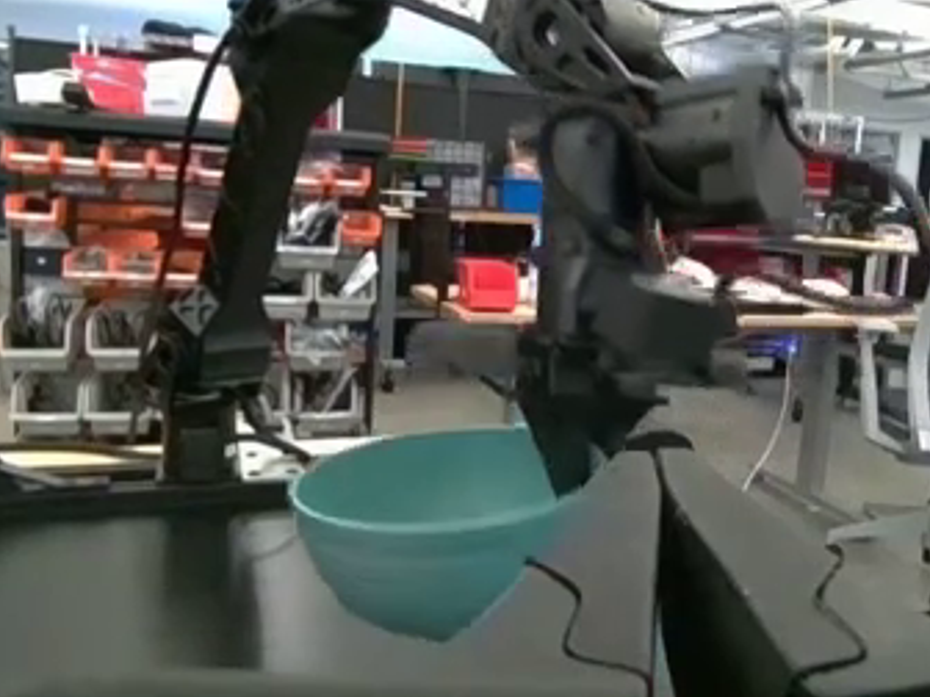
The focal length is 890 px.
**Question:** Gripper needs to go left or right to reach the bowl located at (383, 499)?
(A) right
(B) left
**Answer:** B

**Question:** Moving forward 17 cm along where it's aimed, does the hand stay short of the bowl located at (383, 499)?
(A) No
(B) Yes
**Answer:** B

